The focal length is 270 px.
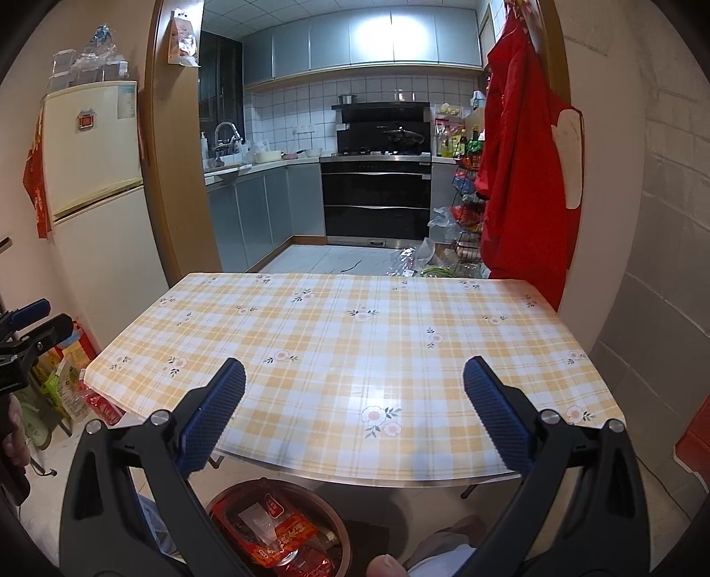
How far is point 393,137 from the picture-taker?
6.521 feet

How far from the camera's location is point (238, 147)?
7.786ft

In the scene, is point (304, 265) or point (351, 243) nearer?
point (304, 265)

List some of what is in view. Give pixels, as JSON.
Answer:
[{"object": "fridge", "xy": [92, 213]}]

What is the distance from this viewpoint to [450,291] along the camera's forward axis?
0.72 m

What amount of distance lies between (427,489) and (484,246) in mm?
916

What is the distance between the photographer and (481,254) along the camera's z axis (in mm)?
1073

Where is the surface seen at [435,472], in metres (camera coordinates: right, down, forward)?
(0.110, 0.259, 0.300)

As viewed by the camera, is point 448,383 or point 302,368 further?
point 302,368

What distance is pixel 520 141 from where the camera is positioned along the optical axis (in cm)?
58.1

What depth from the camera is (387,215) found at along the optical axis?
2226 mm

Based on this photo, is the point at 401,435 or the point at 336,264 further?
the point at 336,264

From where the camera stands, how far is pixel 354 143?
236.1 cm

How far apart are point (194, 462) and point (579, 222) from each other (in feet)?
2.89

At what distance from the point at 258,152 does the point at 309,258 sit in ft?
3.93

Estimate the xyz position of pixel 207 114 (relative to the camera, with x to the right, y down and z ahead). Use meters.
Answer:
(-1.502, -1.733, 2.082)

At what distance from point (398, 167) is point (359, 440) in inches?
79.90

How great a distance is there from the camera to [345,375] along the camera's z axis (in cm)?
48.0
